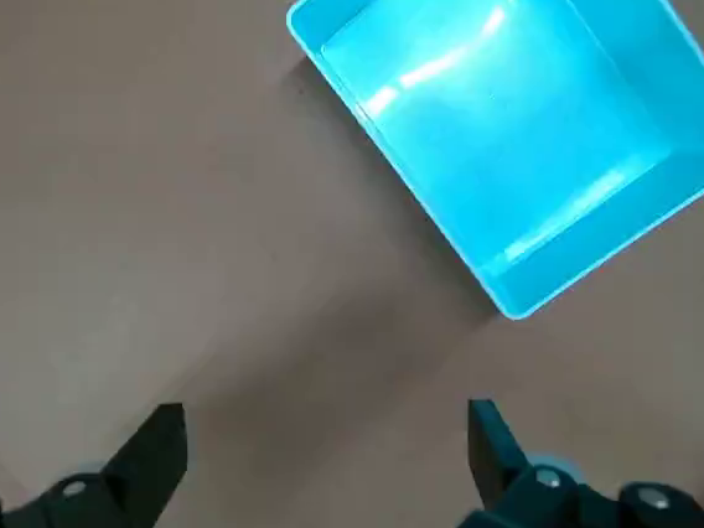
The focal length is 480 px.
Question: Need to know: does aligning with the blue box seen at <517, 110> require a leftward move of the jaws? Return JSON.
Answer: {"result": false}

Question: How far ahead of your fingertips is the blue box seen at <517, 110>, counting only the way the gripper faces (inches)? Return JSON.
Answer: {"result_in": 13.5}

